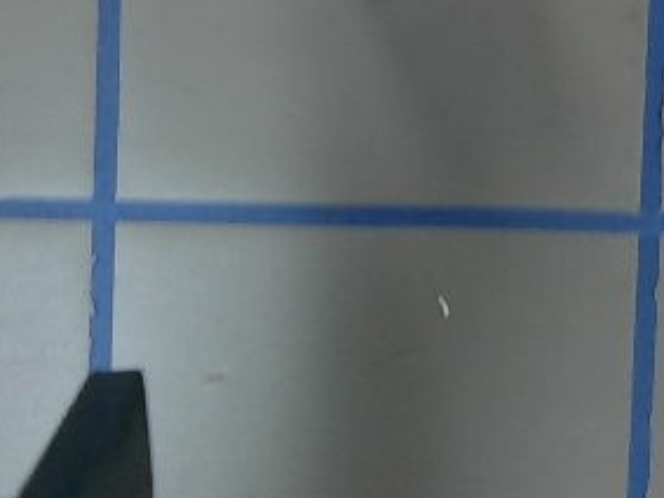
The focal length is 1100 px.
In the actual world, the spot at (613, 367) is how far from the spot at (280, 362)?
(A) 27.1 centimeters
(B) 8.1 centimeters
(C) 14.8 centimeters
(C)
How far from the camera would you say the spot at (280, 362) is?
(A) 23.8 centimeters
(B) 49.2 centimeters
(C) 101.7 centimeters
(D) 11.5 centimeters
(B)
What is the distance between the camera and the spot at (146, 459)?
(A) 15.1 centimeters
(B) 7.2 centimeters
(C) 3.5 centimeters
(A)
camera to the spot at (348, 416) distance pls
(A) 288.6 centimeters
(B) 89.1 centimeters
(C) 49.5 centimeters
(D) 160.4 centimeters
(C)
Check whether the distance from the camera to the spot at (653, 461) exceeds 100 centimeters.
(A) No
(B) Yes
(A)
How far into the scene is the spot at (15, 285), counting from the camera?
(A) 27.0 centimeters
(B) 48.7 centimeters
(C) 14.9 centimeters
(B)
